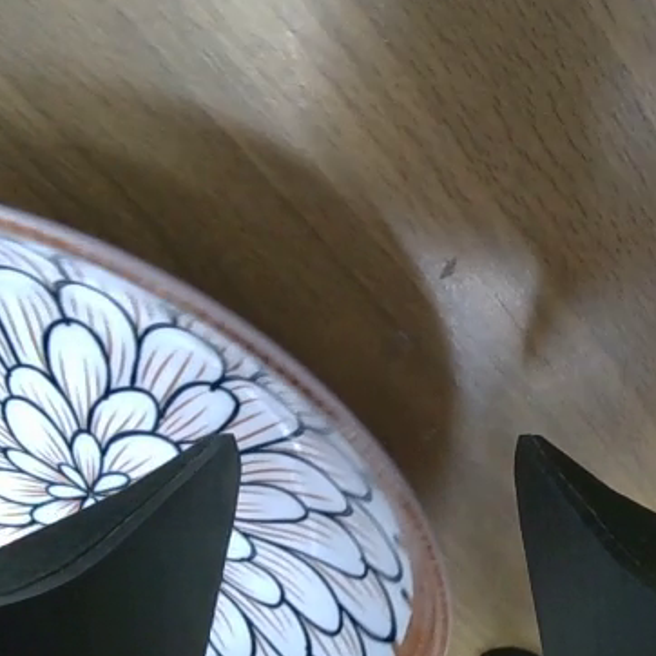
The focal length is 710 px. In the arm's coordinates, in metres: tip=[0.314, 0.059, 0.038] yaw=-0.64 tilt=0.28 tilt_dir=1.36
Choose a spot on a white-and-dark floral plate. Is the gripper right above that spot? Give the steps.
White-and-dark floral plate: at (13, 366)
Where the gripper would land: (373, 455)
Gap right in the picture ~ -0.093 m
Gap up in the picture ~ 0.002 m
Picture right, in the arm's axes = (cos(yaw), sin(yaw)) = (cos(-0.64), sin(-0.64)) = (0.802, -0.597)
Picture up, in the arm's axes = (-sin(yaw), cos(yaw)) = (0.597, 0.802)
Move = gap right * picture right + gap up * picture up = -0.093 * (0.802, -0.597) + 0.002 * (0.597, 0.802) = (-0.073, 0.057) m
Target = tip + move = (0.314, 0.059) + (-0.073, 0.057) = (0.241, 0.116) m
Distance to move = sqrt((-0.073)**2 + 0.057**2) = 0.093 m
Lined up (within 0.02 m)? 0.093 >= 0.02, so no
